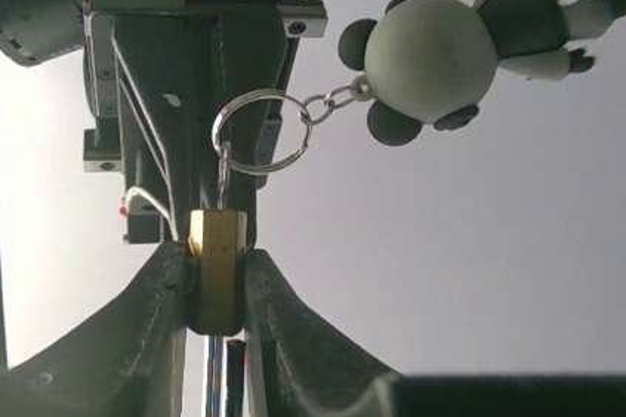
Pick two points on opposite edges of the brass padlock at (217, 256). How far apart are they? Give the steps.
Real size ≈ 2.5 cm
Edges: (217, 209), (217, 334)
Apparent size = 334 − 209 = 125 px
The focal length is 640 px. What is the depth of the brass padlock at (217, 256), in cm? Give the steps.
Distance = focal length × real size ÷ apparent size = 640 × 2.5 ÷ 125 = 12.8 cm
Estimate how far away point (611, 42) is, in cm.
73.0
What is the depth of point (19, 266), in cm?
96.4
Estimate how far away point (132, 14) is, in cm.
19.6
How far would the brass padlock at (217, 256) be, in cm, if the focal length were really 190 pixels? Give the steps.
Distance = focal length × real size ÷ apparent size = 190 × 2.5 ÷ 125 = 3.8 cm
